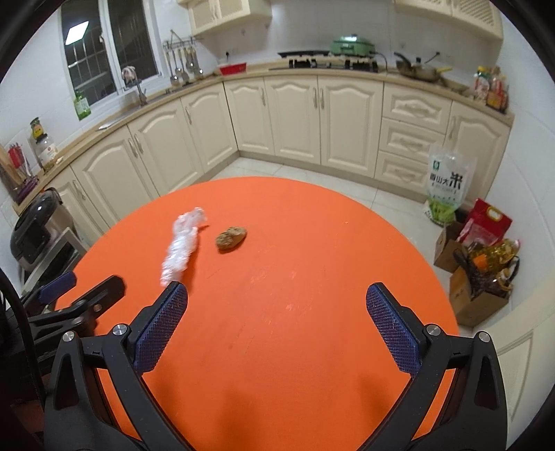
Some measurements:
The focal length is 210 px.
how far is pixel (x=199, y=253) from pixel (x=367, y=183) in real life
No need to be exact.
Approximately 1410 mm.
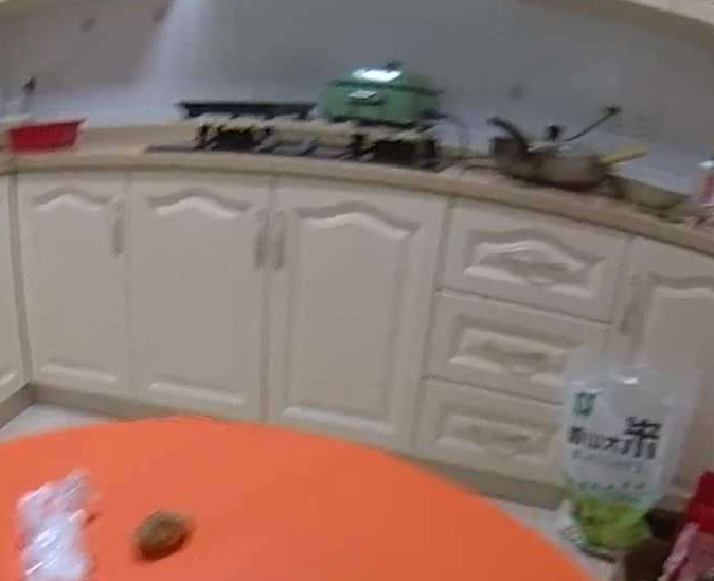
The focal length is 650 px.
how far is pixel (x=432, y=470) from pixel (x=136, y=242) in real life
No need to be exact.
Approximately 998 mm.
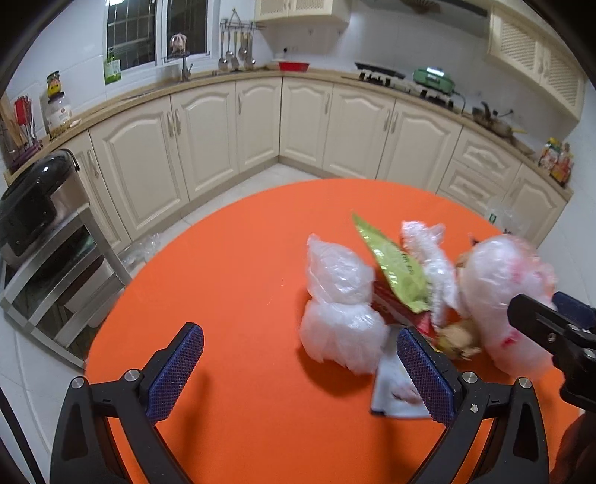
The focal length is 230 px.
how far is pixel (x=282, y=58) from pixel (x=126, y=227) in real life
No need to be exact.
Approximately 2059 mm.
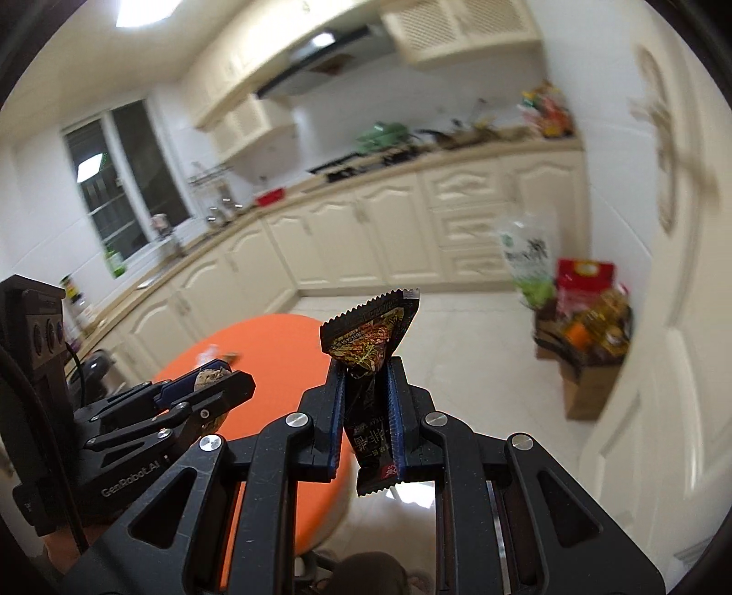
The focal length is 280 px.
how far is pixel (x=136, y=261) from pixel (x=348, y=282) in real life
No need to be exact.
Approximately 1655 mm.
